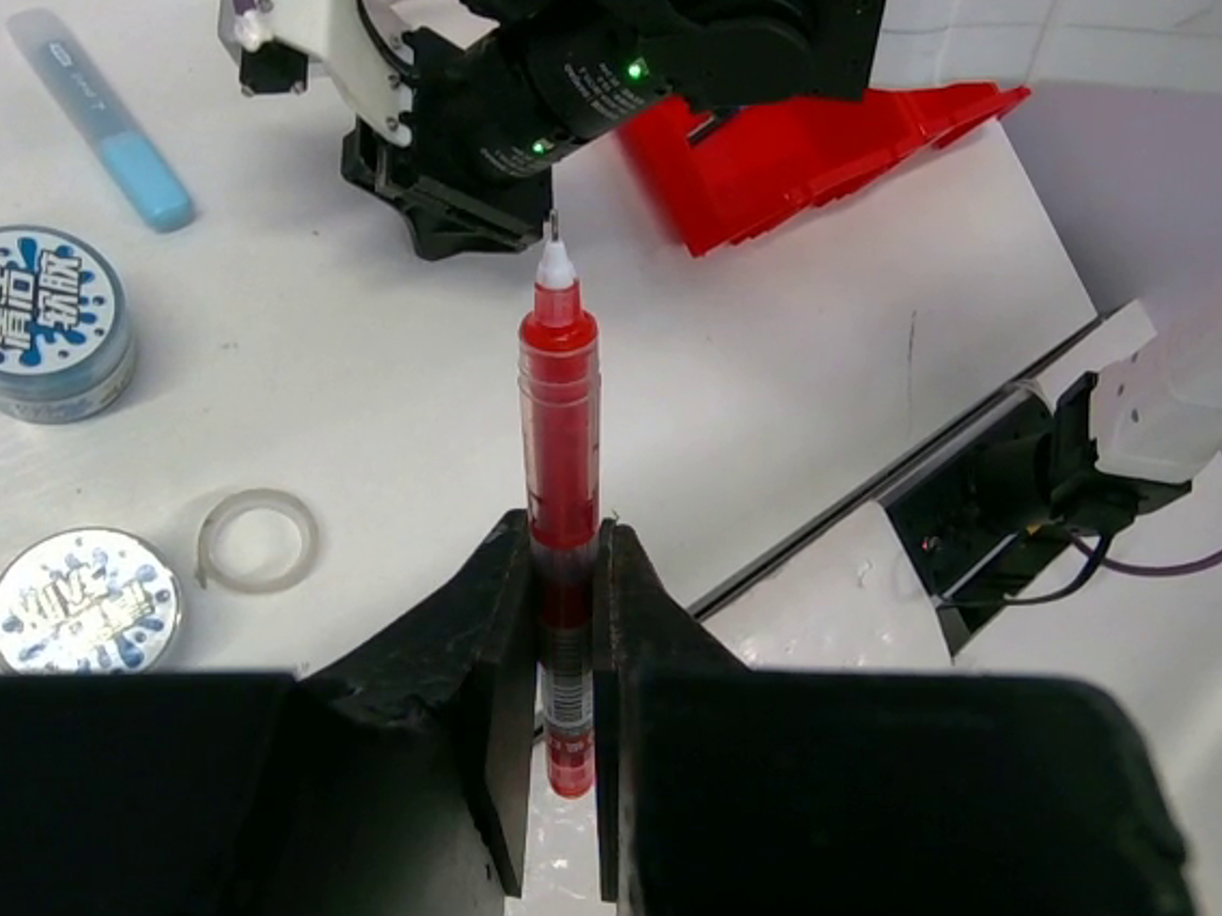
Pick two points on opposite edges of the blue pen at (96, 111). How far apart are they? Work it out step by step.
True size ≈ 12.6 cm
Edge pixels: (23, 13), (179, 224)
Size in the image = √((179 - 23)² + (224 - 13)²) = 262 px
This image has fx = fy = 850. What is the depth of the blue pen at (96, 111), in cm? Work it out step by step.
Depth = focal length × true size / size in the image = 850 × 12.6 / 262 = 40.9 cm
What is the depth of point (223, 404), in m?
0.410
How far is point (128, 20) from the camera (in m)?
0.427
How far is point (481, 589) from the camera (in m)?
0.105
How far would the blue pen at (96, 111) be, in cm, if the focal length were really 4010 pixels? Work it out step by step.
Depth = focal length × true size / size in the image = 4010 × 12.6 / 262 = 192.8 cm
